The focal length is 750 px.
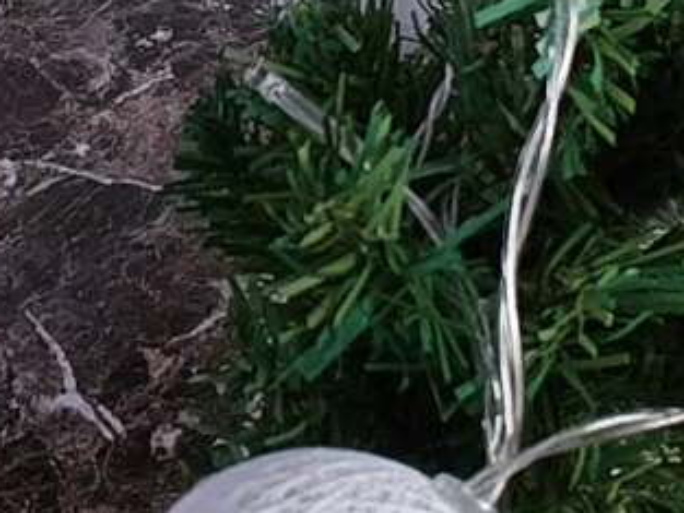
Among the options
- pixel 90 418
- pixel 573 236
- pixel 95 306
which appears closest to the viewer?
pixel 573 236

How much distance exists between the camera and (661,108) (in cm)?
10.9

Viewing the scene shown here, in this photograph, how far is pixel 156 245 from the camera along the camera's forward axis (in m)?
0.35

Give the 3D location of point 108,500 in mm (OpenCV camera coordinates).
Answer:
(-89, 96, 271)

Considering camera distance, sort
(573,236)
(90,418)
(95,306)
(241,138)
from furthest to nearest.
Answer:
(95,306)
(90,418)
(241,138)
(573,236)

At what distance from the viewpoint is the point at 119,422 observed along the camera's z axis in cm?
29.2

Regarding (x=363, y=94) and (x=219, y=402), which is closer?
(x=363, y=94)

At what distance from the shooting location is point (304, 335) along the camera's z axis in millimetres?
114

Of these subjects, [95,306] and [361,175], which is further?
[95,306]

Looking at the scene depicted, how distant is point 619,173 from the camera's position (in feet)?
0.36

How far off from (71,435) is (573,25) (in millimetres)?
259

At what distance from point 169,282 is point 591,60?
10.73 inches

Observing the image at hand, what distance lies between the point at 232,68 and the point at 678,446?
0.38 m

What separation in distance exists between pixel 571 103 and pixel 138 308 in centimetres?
26.4

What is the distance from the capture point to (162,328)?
323 millimetres

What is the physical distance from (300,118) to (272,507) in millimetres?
66

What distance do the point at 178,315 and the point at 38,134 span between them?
5.02 inches

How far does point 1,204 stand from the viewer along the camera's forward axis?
33.3 centimetres

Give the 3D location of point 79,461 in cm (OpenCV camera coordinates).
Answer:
(-10.2, 8.2, 27.6)

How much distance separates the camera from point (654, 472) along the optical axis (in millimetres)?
104

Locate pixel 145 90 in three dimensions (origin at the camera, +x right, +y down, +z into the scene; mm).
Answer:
(-110, -93, 404)

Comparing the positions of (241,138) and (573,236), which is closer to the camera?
(573,236)

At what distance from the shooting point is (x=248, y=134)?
134 mm
